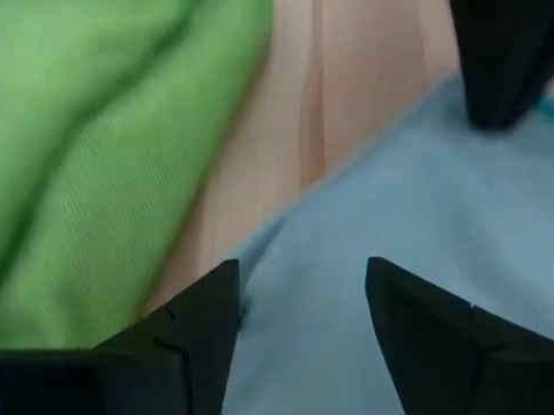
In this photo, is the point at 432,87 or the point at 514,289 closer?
the point at 514,289

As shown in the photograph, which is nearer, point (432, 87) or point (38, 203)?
point (38, 203)

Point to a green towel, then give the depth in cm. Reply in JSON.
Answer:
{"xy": [68, 150], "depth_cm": 12.8}

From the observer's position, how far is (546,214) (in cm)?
14.5

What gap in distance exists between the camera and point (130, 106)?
13.7cm

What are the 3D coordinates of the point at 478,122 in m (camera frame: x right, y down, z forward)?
(0.082, -0.035, 0.155)

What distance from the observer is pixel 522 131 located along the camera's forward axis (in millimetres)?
159

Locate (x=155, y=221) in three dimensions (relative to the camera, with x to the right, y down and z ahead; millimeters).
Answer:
(-44, 5, 134)

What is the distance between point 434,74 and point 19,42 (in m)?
0.17

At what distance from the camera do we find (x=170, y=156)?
0.453 feet

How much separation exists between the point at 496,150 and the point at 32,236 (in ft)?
0.58

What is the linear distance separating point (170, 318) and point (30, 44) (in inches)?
5.38

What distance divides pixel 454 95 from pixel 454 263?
0.08m

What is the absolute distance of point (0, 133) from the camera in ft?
0.42

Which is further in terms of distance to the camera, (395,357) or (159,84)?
(159,84)

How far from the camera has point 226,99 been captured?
0.505 feet

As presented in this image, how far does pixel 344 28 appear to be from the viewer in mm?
180

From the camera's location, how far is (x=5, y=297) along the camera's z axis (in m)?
0.11
